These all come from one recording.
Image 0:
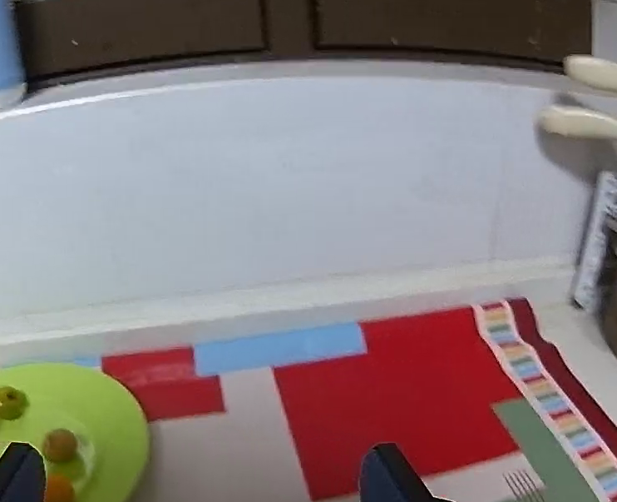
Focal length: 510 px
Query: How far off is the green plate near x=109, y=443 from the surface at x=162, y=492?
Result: 5.8 cm
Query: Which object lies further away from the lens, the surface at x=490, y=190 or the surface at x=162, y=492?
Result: The surface at x=490, y=190
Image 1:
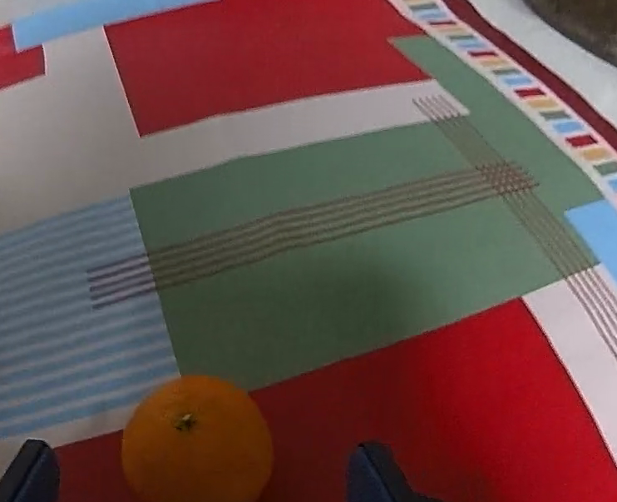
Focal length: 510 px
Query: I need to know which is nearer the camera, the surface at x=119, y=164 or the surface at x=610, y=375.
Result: The surface at x=610, y=375
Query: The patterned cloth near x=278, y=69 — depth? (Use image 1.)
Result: 28.6 cm
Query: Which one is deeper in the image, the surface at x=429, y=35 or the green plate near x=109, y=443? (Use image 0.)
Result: The surface at x=429, y=35
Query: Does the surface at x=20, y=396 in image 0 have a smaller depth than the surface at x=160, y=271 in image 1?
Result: No
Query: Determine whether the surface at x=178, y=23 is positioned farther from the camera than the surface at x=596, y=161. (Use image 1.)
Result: Yes
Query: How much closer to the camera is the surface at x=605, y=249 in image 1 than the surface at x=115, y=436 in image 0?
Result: 13.2 cm
